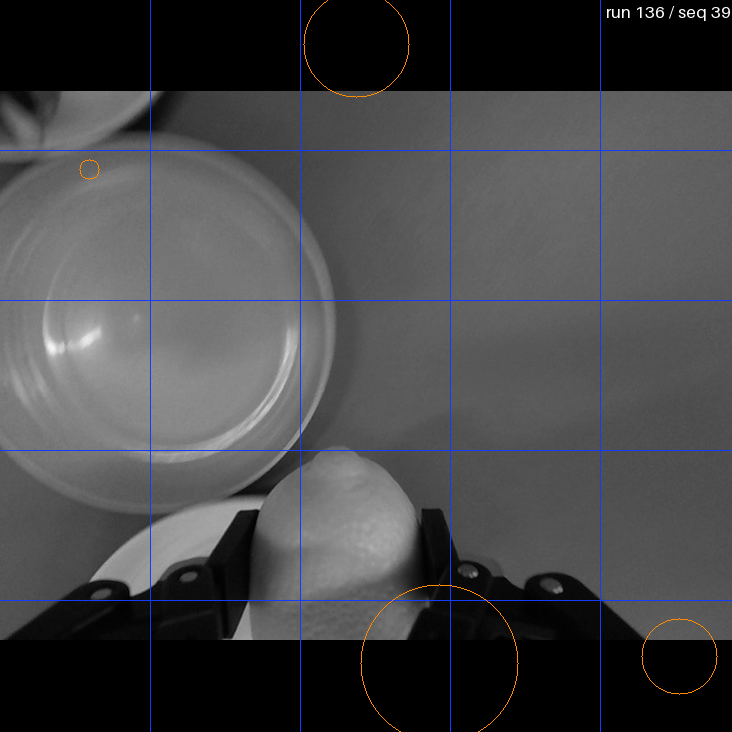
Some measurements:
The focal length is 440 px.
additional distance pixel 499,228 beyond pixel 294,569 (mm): 135
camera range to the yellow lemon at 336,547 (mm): 121
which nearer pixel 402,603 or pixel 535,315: pixel 402,603
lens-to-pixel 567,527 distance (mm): 272
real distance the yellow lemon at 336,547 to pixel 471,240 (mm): 195
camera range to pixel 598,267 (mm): 260
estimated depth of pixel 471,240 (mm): 256
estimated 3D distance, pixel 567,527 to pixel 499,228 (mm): 186
